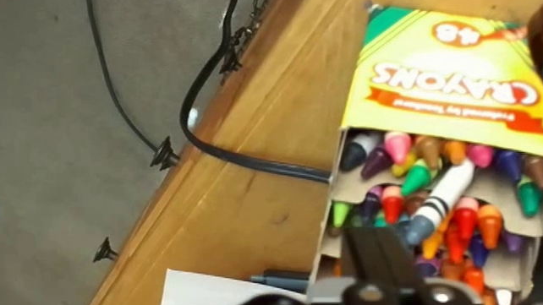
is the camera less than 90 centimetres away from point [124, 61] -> no
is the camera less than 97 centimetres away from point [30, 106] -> no
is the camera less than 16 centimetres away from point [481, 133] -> no
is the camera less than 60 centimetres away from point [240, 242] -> yes
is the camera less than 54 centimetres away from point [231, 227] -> yes
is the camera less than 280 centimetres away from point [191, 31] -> yes
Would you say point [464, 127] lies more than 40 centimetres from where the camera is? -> no
